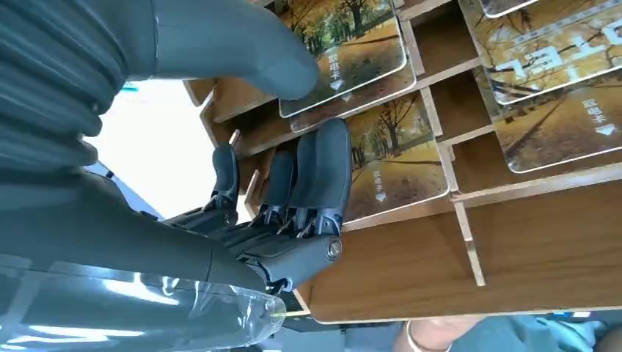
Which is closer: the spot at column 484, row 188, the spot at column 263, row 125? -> the spot at column 484, row 188
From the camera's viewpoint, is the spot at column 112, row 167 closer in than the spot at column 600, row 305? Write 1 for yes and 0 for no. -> 0
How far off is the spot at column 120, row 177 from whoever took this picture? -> ~34 centimetres
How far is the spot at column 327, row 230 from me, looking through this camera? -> ~13 centimetres
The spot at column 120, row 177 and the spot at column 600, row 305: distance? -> ~39 centimetres
